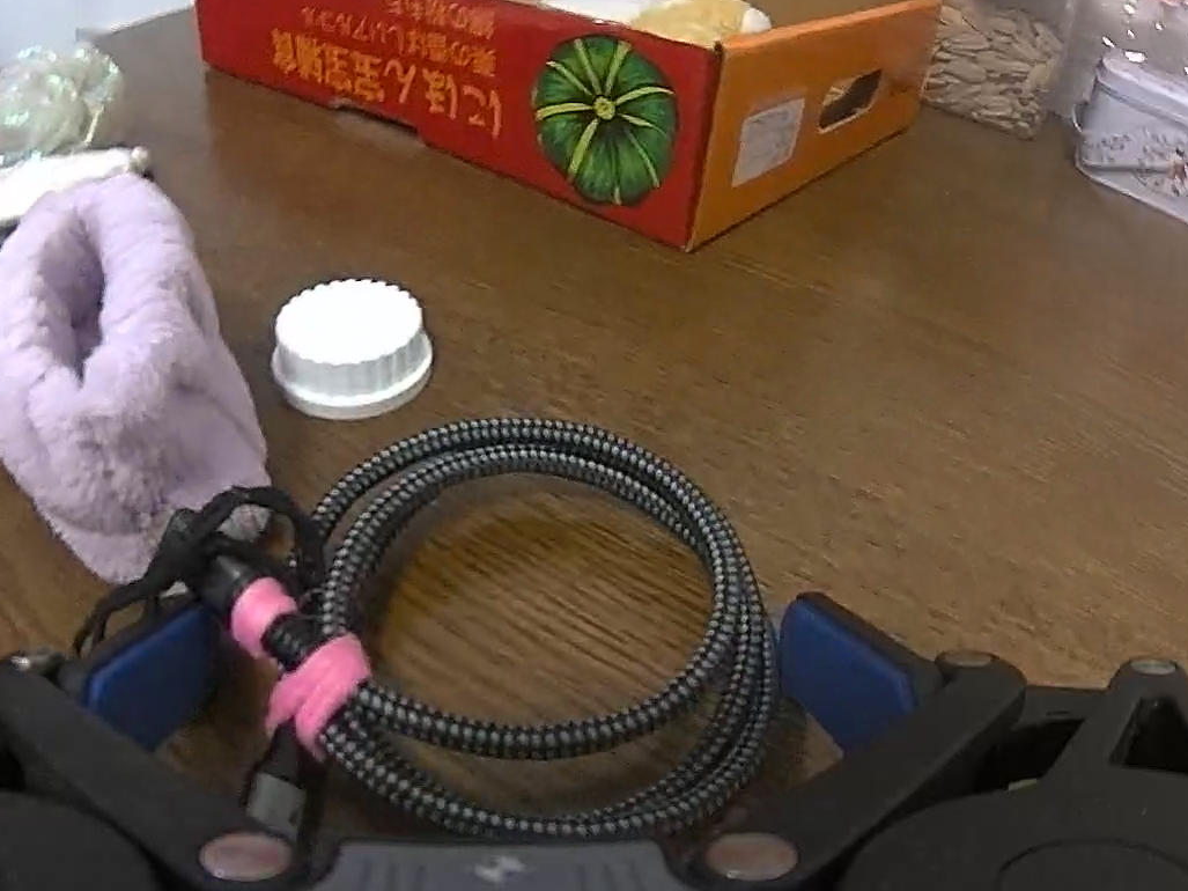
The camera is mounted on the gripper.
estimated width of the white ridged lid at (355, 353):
3.9 centimeters
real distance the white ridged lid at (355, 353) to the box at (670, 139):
12.2 centimeters
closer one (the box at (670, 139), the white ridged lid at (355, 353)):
the white ridged lid
